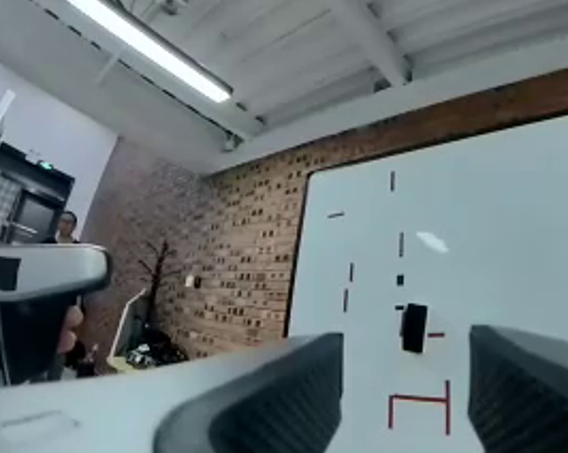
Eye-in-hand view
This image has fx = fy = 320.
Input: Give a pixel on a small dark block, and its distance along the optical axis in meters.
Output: (413,330), 0.69 m
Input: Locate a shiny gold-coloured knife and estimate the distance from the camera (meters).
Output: no shiny gold-coloured knife visible
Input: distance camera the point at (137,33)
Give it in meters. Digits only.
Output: 1.72
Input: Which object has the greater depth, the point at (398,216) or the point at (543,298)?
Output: point at (398,216)
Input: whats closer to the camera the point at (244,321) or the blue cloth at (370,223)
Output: not in frame
